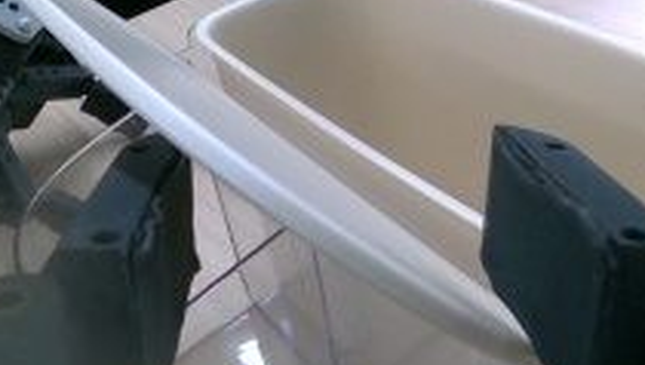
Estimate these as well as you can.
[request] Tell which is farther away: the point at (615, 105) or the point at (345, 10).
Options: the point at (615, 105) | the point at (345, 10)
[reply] the point at (345, 10)
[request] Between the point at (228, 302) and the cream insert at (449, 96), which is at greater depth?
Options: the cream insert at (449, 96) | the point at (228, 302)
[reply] the point at (228, 302)
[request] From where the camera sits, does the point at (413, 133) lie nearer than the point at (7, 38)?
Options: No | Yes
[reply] Yes
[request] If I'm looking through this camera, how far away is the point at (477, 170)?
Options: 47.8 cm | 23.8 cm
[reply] 23.8 cm
